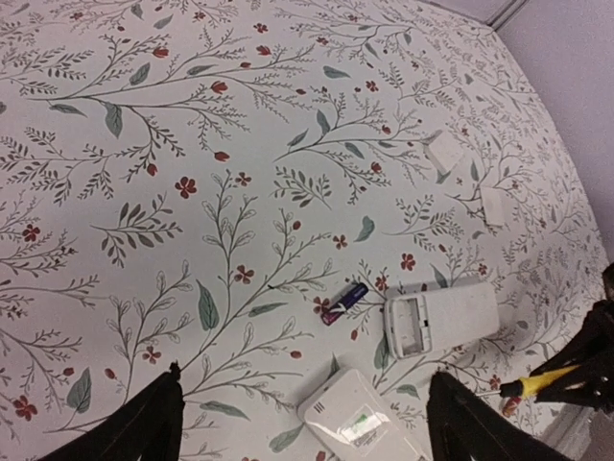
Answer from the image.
**Question:** Is the point at (519, 308) farther from the camera than the dark battery at (344, 303), or is it the other way around?
**Answer:** The point at (519, 308)

**Question:** For the log: distance between the point at (342, 69) and the point at (259, 30)?
**Answer:** 10.4 cm

**Question:** Please tell me the depth of the point at (381, 224) as seen from the camera.
**Answer:** 28.5 cm

